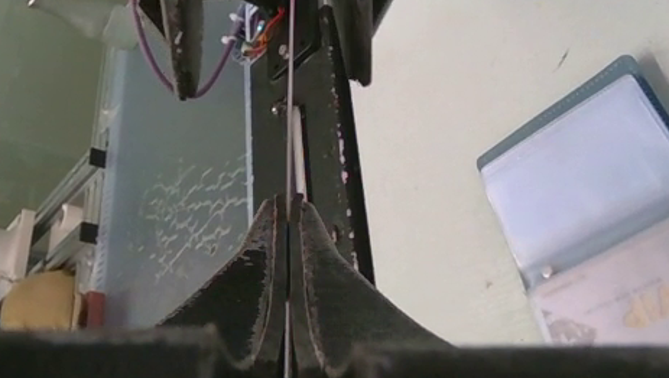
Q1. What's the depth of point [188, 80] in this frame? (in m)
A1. ~0.158 m.

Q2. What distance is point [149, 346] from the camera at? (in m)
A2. ~0.033 m.

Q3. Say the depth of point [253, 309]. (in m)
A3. ~0.085 m.

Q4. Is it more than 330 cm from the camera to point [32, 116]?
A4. No.

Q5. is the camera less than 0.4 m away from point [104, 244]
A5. No.

